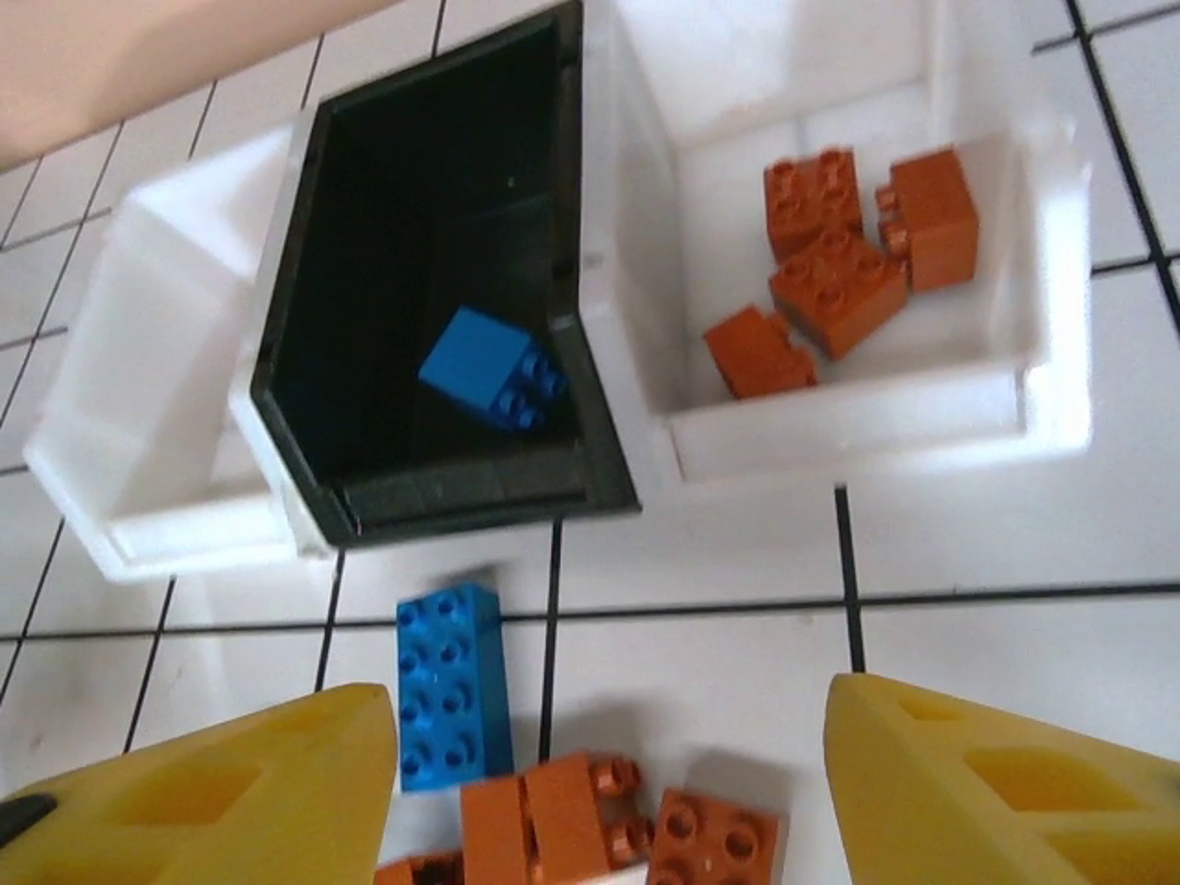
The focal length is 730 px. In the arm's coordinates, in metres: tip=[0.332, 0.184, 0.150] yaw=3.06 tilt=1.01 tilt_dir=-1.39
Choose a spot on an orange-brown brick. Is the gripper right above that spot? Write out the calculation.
Orange-brown brick: pixel (928, 225)
Spot straight below the gripper: (797, 781)
Offset right in the picture: about 0.067 m
Offset up in the picture: about 0.147 m
Picture right, in the arm's axes = (cos(yaw), sin(yaw)) = (cos(3.06), sin(3.06)) = (-0.997, 0.082)
Picture up, in the arm's axes = (-sin(yaw), cos(yaw)) = (-0.082, -0.997)
Move = offset right * picture right + offset up * picture up = 0.067 * (-0.997, 0.082) + 0.147 * (-0.082, -0.997) = (-0.079, -0.141) m
Goal = tip + move = (0.332, 0.184) + (-0.079, -0.141) = (0.253, 0.043) m
Distance to move = sqrt((-0.079)^2 + (-0.141)^2) = 0.162 m
Lined up (within 0.02 m)? 0.162 >= 0.02, so no
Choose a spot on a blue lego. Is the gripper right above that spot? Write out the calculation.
Blue lego: pixel (452, 683)
Spot straight below the gripper: (797, 781)
Offset right in the picture: about -0.103 m
Offset up in the picture: about 0.033 m
Picture right, in the arm's axes = (cos(yaw), sin(yaw)) = (cos(3.06), sin(3.06)) = (-0.997, 0.082)
Picture up, in the arm's axes = (-sin(yaw), cos(yaw)) = (-0.082, -0.997)
Move = offset right * picture right + offset up * picture up = -0.103 * (-0.997, 0.082) + 0.033 * (-0.082, -0.997) = (0.100, -0.041) m
Goal = tip + move = (0.332, 0.184) + (0.100, -0.041) = (0.432, 0.143) m
Distance to move = sqrt(0.100^2 + (-0.041)^2) = 0.108 m
Lined up (within 0.02 m)? 0.108 >= 0.02, so no
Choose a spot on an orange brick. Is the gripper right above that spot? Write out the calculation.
Orange brick: pixel (837, 286)
Spot straight below the gripper: (797, 781)
Offset right in the picture: about 0.039 m
Offset up in the picture: about 0.141 m
Picture right, in the arm's axes = (cos(yaw), sin(yaw)) = (cos(3.06), sin(3.06)) = (-0.997, 0.082)
Picture up, in the arm's axes = (-sin(yaw), cos(yaw)) = (-0.082, -0.997)
Move = offset right * picture right + offset up * picture up = 0.039 * (-0.997, 0.082) + 0.141 * (-0.082, -0.997) = (-0.050, -0.137) m
Goal = tip + move = (0.332, 0.184) + (-0.050, -0.137) = (0.282, 0.047) m
Distance to move = sqrt((-0.050)^2 + (-0.137)^2) = 0.146 m
Lined up (within 0.02 m)? 0.146 >= 0.02, so no
